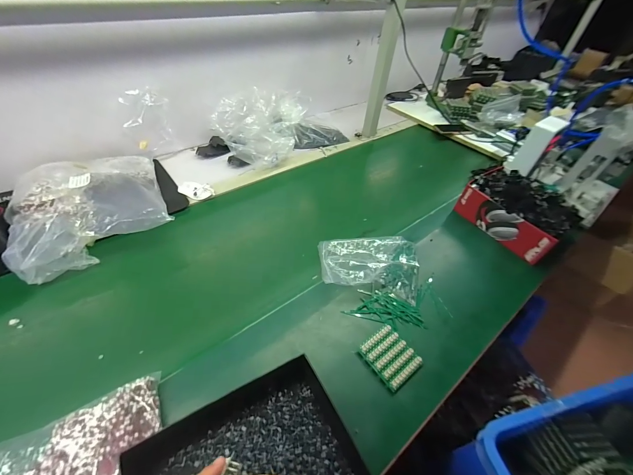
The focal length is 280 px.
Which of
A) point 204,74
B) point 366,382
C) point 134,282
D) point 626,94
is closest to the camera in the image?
point 366,382

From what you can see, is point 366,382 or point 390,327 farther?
point 390,327

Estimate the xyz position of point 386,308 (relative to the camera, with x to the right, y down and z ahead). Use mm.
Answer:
(142, 144, 565)

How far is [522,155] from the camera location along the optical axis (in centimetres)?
82.5

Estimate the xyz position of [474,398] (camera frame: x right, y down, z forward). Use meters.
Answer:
(0.427, 0.433, 0.744)

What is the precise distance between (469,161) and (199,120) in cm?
101.8

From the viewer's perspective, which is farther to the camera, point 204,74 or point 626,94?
point 626,94

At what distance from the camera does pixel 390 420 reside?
1.408 ft

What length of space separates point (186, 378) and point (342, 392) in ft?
0.826

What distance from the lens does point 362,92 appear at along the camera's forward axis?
1.299 m

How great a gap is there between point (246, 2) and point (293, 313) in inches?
35.89

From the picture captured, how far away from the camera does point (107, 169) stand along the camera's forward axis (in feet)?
2.388

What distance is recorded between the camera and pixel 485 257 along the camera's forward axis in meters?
0.736

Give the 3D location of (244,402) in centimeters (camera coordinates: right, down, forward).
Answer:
(-10.0, 23.2, 39.3)

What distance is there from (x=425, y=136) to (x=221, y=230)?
953mm

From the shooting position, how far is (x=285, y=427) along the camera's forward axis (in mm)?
380

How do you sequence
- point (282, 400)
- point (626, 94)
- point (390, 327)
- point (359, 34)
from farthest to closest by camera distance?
point (626, 94) → point (359, 34) → point (390, 327) → point (282, 400)

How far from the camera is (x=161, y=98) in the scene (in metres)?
0.806

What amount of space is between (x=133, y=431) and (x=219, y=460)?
0.177 meters

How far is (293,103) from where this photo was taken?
0.991m

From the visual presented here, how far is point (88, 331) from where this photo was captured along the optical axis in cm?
52.0

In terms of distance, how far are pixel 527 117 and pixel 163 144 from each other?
4.479 ft

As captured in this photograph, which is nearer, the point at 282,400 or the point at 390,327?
the point at 282,400
